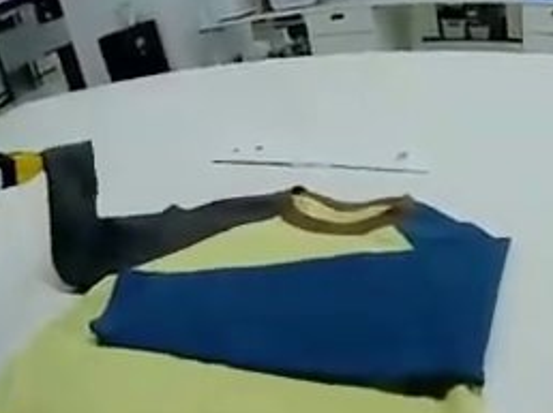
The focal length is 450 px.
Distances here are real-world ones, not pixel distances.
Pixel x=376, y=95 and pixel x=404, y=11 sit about 2208 mm from each other.
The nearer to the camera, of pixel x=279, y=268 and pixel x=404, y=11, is pixel x=279, y=268.
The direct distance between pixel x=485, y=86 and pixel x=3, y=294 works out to 779 mm.
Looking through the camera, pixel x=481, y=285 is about 302 mm away.
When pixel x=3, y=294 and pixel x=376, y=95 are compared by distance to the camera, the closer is pixel x=3, y=294.
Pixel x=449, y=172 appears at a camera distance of 470 mm.
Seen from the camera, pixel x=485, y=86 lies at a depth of 700 mm.
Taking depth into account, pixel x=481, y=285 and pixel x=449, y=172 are 197 mm apart.
